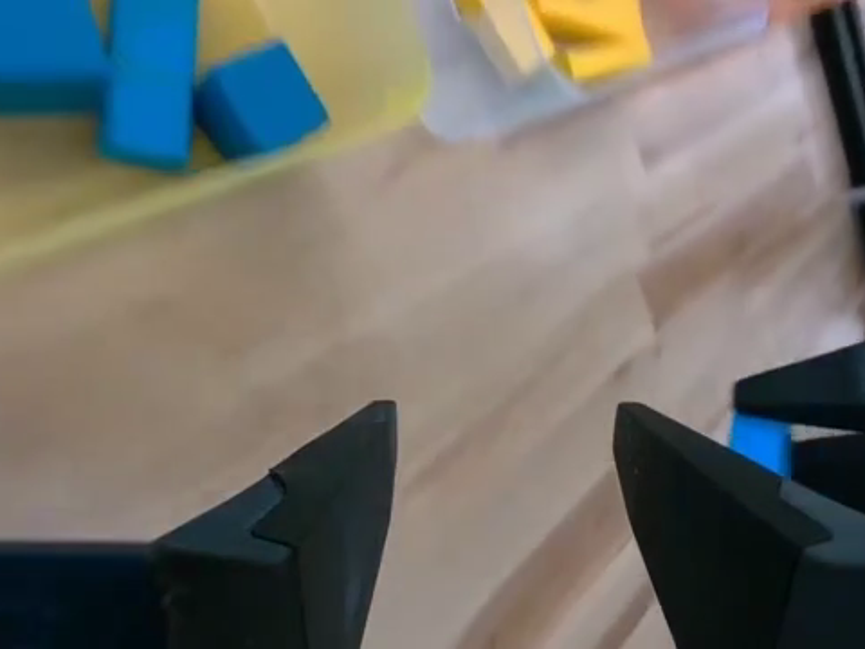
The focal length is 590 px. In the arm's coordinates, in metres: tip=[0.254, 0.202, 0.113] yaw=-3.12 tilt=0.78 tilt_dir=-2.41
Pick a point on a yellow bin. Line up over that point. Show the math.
Yellow bin: at (4, 191)
Spot straight below the gripper: (281, 419)
Error right in the image: about -0.085 m
Error up in the image: about 0.066 m
Image right, in the arm's axes = (cos(yaw), sin(yaw)) = (cos(-3.12), sin(-3.12)) = (-1.000, -0.022)
Image up, in the arm's axes = (-sin(yaw), cos(yaw)) = (0.022, -1.000)
Move = error right * image right + error up * image up = -0.085 * (-1.000, -0.022) + 0.066 * (0.022, -1.000) = (0.086, -0.064) m
Goal = tip + move = (0.254, 0.202) + (0.086, -0.064) = (0.340, 0.138) m
Distance to move = sqrt(0.086^2 + (-0.064)^2) = 0.107 m
Lined up before the move (within 0.02 m)? 0.107 >= 0.02, so no
